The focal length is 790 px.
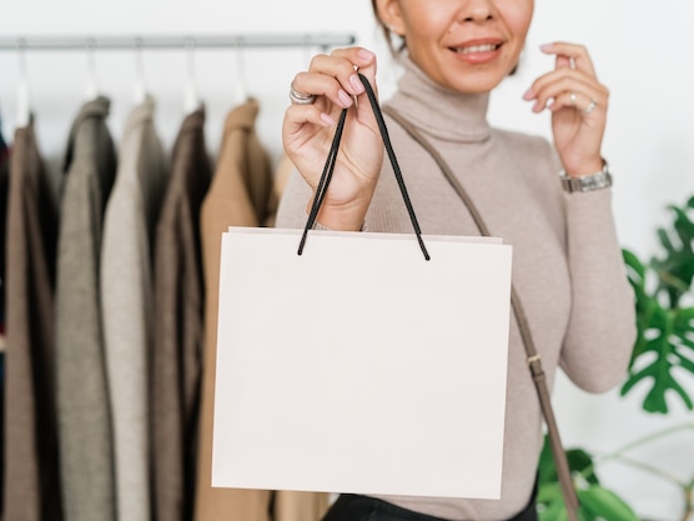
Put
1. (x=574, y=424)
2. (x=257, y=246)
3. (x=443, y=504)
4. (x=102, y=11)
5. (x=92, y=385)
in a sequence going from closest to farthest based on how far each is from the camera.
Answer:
(x=257, y=246) → (x=443, y=504) → (x=92, y=385) → (x=102, y=11) → (x=574, y=424)

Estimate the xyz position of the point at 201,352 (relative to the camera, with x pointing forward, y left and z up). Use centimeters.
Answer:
(106, 20, -12)

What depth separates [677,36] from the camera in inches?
58.1

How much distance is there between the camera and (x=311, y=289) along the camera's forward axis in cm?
50

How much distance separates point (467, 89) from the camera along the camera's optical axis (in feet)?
2.57

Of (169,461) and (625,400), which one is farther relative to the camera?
(625,400)

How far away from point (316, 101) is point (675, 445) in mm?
1379

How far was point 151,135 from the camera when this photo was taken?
119 cm

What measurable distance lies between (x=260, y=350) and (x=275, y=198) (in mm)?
664

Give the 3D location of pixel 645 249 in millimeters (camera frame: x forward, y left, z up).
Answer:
(1562, -586, 22)

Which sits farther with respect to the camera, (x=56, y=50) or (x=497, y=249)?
(x=56, y=50)

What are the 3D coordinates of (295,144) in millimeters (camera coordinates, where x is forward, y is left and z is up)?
(545, 36, 80)

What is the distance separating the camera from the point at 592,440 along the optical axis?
1623 mm

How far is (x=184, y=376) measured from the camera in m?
1.07

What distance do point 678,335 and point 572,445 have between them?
57 cm

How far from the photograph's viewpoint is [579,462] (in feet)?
3.95

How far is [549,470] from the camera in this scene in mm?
1166

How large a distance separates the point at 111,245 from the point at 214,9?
0.53 metres

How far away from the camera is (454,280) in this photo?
1.65ft

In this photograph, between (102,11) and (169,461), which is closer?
(169,461)

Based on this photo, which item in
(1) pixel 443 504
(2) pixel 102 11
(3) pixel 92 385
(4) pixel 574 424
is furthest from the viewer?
(4) pixel 574 424

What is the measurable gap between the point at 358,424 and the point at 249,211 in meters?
0.59

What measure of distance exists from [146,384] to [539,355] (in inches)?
21.1
